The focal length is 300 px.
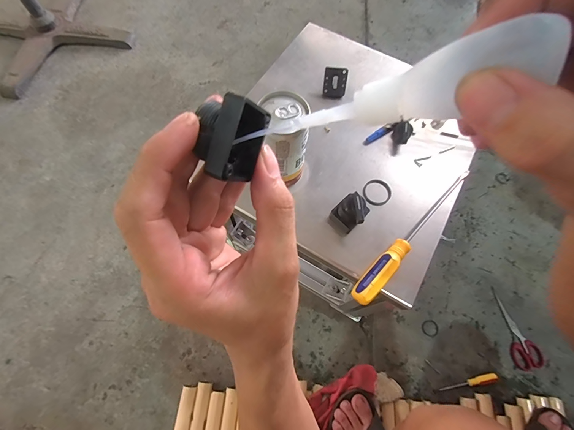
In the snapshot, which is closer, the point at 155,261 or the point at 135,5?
the point at 155,261

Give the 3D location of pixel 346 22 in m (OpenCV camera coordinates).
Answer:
(0.220, -0.711, 1.093)

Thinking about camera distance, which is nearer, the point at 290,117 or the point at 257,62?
the point at 290,117

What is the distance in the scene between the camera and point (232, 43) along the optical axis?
100.0 centimetres

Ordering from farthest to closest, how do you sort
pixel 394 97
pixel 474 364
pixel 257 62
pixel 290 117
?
1. pixel 257 62
2. pixel 474 364
3. pixel 290 117
4. pixel 394 97

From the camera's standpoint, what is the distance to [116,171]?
796mm

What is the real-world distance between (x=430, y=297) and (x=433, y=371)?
0.509ft

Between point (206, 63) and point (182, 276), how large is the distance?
3.307ft

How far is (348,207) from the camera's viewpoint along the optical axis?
12.61 inches

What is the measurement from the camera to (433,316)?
0.670 m

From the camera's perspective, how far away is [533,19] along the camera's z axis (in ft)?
0.286

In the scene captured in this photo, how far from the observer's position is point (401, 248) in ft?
1.066

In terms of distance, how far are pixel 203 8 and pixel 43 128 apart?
26.63 inches

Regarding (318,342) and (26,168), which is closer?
(318,342)

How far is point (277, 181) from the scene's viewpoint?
0.500 feet

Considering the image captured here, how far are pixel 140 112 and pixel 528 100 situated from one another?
988 millimetres

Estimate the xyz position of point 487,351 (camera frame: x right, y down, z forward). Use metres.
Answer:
(0.439, 0.298, 0.647)

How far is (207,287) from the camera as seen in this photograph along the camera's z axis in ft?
0.443

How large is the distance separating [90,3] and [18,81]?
418mm

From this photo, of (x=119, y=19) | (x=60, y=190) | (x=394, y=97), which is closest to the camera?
(x=394, y=97)

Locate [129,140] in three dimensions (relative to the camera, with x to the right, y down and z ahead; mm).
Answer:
(-448, -212, 843)

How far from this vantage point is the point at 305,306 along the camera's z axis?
2.171 ft

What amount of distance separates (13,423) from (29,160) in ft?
2.085
